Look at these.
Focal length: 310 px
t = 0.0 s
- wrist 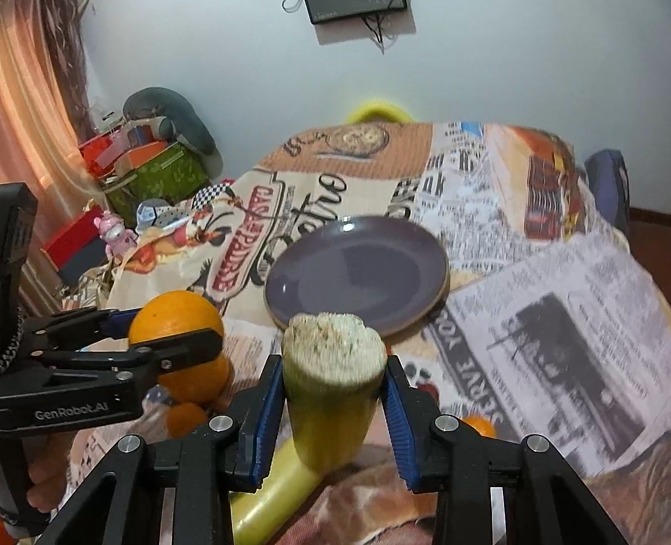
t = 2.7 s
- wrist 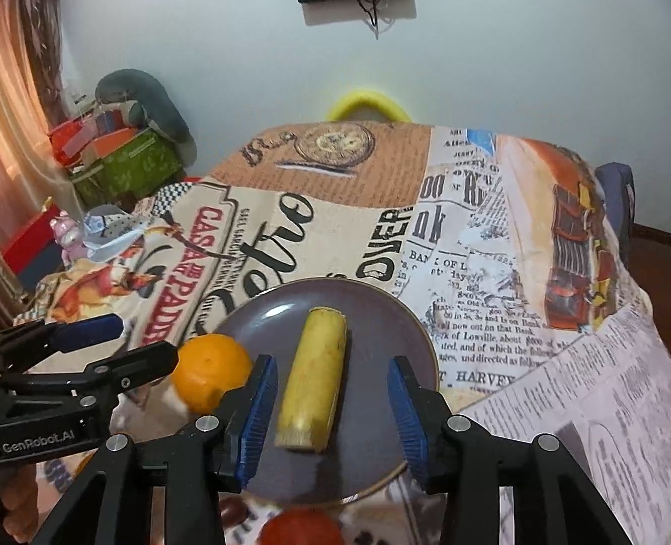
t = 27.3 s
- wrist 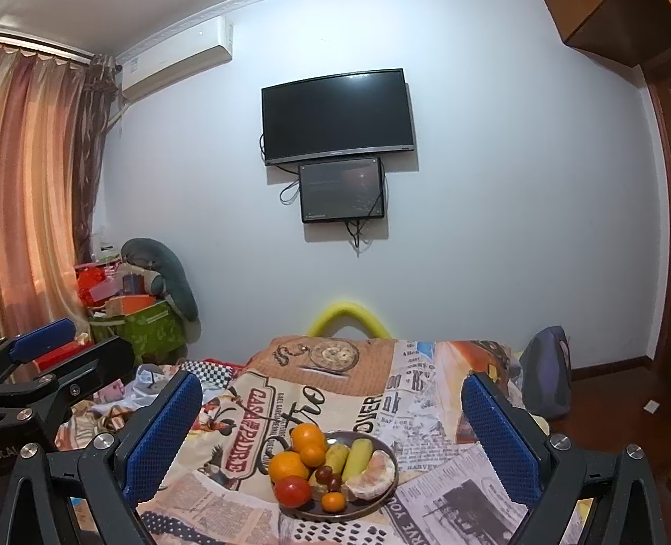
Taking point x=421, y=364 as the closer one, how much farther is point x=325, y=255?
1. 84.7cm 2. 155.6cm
1
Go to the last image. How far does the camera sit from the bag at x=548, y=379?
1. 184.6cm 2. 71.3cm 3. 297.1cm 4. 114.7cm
4
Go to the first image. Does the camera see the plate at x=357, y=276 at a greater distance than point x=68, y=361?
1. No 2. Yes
2
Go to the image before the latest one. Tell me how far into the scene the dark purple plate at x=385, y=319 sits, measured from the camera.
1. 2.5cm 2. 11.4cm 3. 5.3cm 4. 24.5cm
4
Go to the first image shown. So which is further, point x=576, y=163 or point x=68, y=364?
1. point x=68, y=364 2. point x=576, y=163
2
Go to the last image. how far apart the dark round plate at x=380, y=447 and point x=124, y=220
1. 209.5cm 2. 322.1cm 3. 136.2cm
1
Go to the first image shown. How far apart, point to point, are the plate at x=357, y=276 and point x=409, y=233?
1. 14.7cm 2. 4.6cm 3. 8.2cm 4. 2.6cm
3
